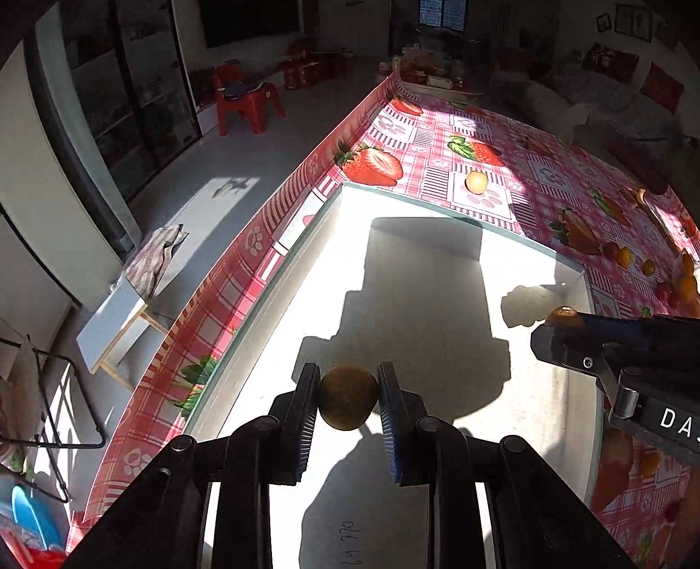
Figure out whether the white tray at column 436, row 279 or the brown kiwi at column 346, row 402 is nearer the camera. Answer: the brown kiwi
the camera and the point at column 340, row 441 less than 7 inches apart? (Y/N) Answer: Y
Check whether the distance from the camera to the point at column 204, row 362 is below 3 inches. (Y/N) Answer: N
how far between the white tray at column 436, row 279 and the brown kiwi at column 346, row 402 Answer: 4.6 inches
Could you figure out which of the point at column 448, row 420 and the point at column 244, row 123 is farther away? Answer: the point at column 244, row 123
